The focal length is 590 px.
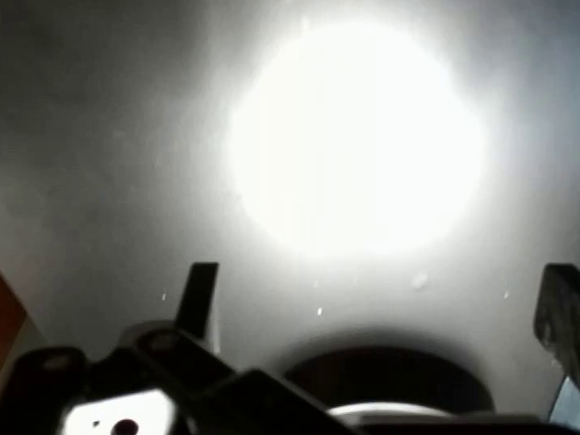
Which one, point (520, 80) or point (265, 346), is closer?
point (520, 80)

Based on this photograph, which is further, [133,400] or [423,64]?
[423,64]

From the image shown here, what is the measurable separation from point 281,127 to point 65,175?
0.274ft

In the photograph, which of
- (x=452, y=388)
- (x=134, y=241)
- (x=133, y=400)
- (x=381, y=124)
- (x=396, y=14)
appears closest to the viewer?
(x=133, y=400)

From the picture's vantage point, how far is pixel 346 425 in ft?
0.287

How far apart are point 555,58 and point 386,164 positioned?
62 mm

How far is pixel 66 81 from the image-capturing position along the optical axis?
19.7cm

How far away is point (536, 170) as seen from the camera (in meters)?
0.212

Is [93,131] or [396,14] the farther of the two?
[93,131]

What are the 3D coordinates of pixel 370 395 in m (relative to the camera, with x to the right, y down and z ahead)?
(0.033, 0.074, 0.248)

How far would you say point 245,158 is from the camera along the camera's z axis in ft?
0.695

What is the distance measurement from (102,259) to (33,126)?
6.2 centimetres

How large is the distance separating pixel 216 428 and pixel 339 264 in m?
0.153

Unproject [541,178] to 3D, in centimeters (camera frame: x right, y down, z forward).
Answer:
(8.9, -1.4, 21.4)

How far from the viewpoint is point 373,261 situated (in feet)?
0.782

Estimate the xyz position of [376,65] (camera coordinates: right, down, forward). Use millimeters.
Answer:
(27, -48, 191)

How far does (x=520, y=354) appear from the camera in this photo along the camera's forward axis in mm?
267

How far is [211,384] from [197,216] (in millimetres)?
137

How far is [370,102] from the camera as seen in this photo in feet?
0.651

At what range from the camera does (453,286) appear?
0.245 m

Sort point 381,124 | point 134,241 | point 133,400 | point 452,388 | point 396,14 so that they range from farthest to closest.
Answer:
point 452,388, point 134,241, point 381,124, point 396,14, point 133,400

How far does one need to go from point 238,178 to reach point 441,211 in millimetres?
77

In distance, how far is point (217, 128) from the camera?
0.205 metres
